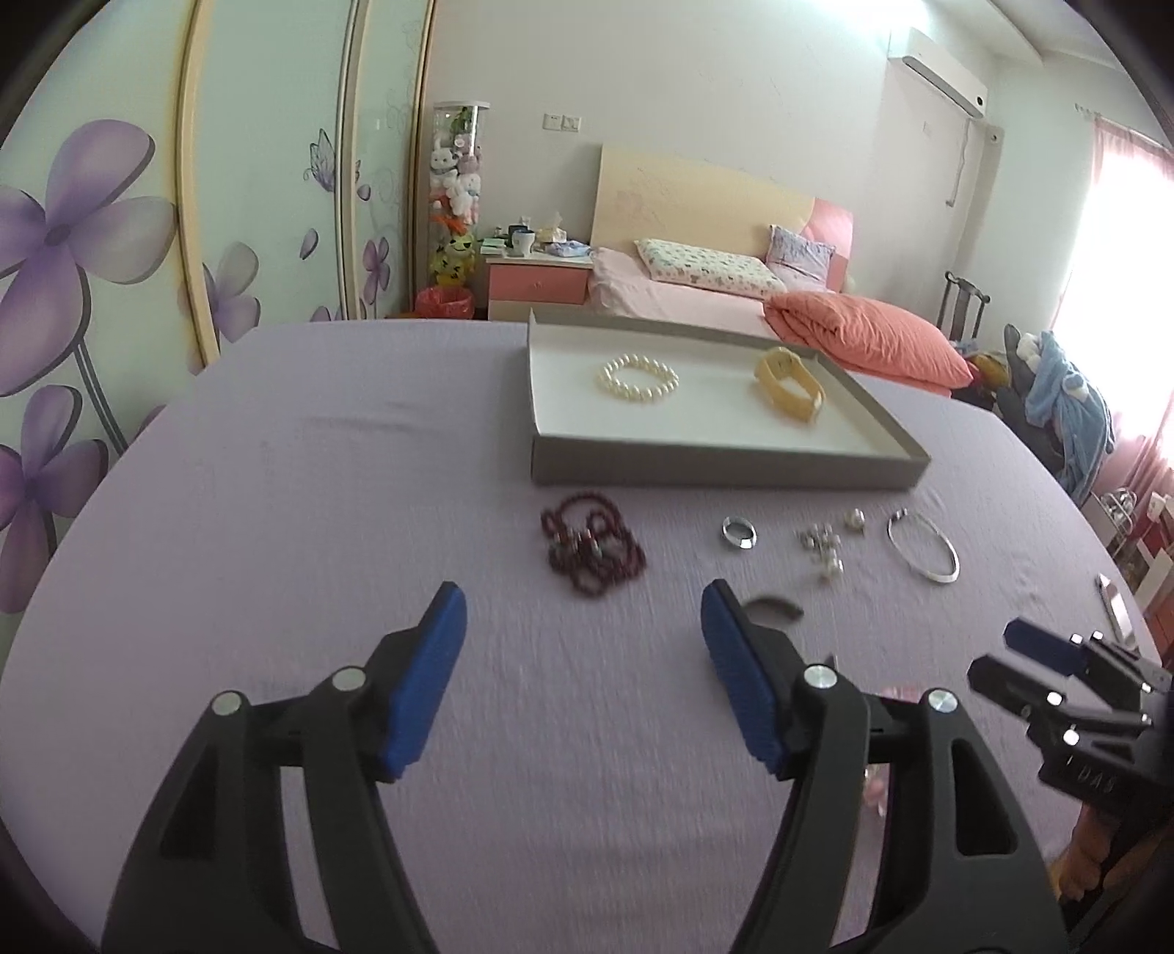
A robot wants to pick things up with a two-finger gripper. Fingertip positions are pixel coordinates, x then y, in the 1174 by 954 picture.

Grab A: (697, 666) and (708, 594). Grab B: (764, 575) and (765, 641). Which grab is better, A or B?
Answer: B

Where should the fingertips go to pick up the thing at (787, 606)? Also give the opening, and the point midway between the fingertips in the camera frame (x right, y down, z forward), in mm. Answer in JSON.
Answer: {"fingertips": [[773, 589], [776, 630]], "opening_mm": 27, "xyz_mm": [98, 67, 213]}

